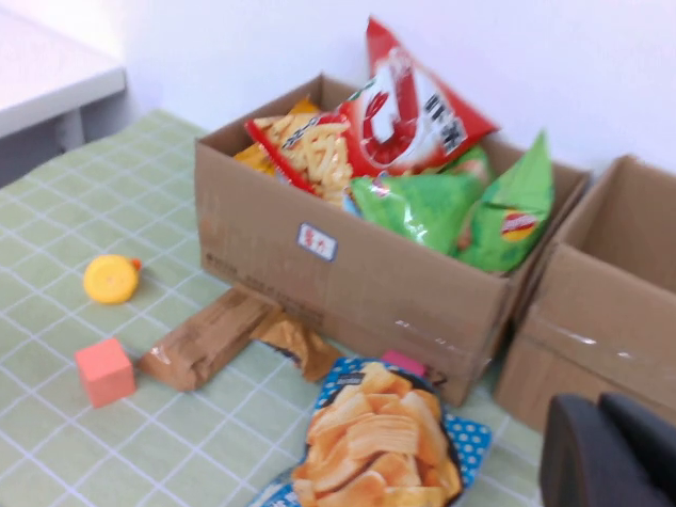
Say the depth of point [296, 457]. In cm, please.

Roughly 51.7 cm

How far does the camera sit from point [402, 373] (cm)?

Roughly 50.8 cm

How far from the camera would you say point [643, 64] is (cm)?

Roughly 54.9 cm

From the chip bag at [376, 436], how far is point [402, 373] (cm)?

Roughly 6.4 cm

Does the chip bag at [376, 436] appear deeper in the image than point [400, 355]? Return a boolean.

False

